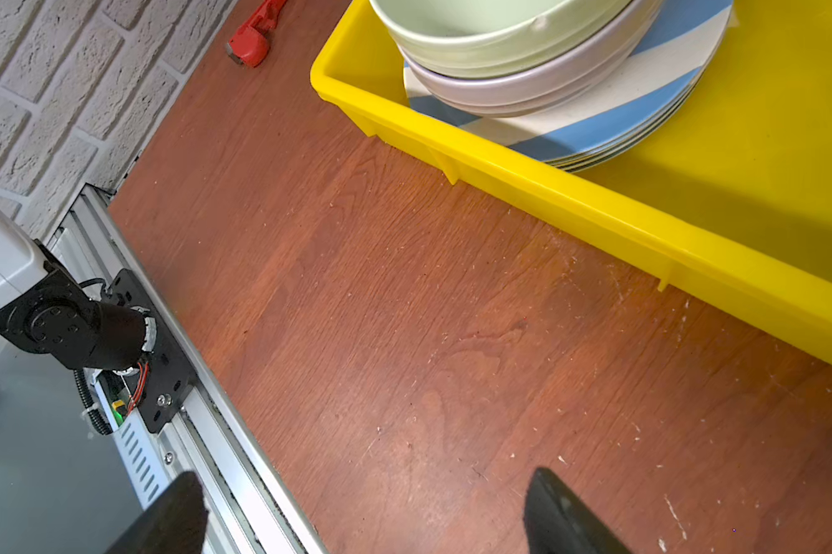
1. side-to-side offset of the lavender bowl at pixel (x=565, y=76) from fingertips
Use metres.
right: 0.107 m
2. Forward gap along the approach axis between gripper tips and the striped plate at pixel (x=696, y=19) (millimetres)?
around 205 mm
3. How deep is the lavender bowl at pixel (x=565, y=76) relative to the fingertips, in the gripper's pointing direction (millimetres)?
around 169 mm
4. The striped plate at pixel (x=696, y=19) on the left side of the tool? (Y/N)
N
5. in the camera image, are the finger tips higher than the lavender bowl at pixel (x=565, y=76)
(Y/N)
N
